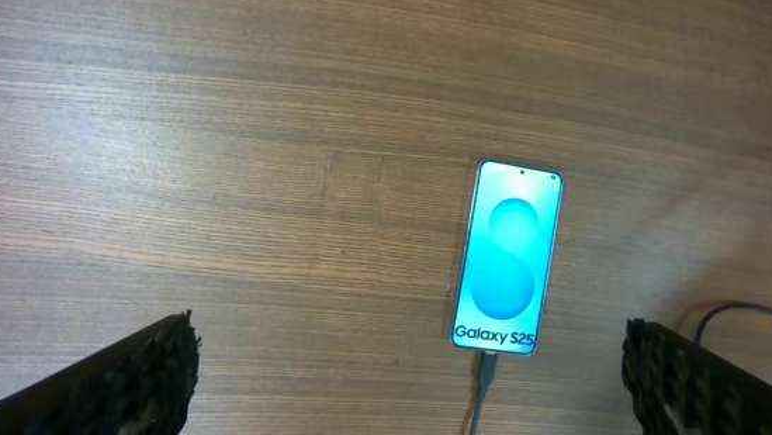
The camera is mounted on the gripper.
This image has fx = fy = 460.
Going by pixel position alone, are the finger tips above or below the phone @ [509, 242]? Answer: below
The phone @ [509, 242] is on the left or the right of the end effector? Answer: right
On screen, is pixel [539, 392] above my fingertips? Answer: no
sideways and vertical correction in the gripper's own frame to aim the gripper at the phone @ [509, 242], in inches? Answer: right 2.8, down 5.0
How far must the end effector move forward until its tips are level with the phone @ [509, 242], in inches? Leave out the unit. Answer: 9.0
